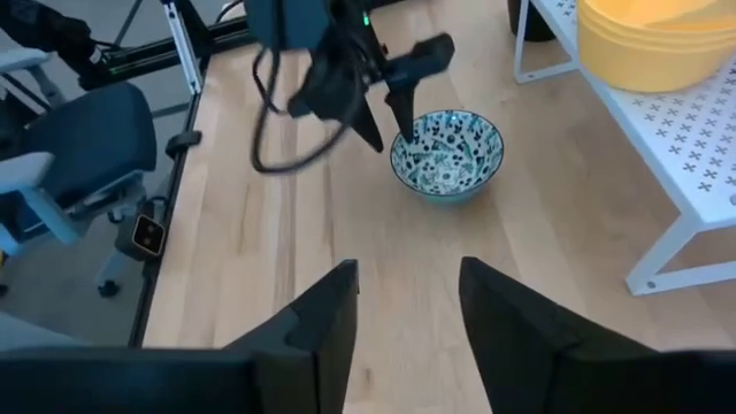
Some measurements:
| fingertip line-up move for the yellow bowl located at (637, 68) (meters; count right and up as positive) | (0.175, 0.058) |
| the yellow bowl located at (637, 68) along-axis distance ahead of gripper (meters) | 0.179 |
